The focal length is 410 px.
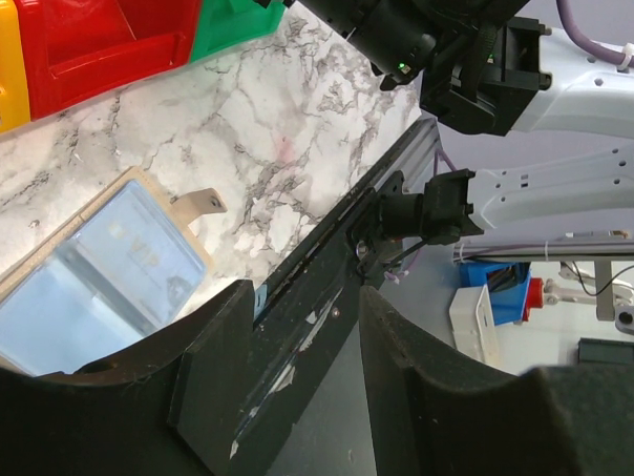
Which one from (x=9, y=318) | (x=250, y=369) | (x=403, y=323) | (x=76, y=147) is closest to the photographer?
(x=403, y=323)

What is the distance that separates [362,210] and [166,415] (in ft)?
1.668

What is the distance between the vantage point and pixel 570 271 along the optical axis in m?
1.382

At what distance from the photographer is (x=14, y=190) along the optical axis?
23.7 cm

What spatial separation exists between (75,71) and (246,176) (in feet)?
0.601

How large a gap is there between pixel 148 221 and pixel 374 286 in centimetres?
36.4

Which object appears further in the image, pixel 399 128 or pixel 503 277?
pixel 503 277

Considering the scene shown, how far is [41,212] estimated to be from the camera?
0.813 ft

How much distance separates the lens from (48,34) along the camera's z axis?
0.252 m

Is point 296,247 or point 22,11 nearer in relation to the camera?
point 22,11

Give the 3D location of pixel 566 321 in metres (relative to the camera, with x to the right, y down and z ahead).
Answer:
(1.669, 0.555, 2.708)

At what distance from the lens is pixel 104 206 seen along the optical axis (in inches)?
10.72

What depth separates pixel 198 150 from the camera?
34.7 cm

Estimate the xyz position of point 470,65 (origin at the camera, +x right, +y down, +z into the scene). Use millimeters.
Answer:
(103, -115, 274)

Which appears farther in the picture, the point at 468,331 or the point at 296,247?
the point at 468,331

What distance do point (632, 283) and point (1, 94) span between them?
1013 mm

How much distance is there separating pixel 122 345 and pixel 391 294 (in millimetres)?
437

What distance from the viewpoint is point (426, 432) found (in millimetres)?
55

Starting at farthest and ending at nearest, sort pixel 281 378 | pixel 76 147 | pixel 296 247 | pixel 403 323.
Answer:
1. pixel 296 247
2. pixel 281 378
3. pixel 76 147
4. pixel 403 323

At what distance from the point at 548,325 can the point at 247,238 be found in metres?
2.920

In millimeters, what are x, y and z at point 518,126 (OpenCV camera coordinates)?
(157, -87, 320)

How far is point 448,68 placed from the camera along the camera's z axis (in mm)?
281

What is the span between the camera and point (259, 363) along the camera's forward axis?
1.308ft
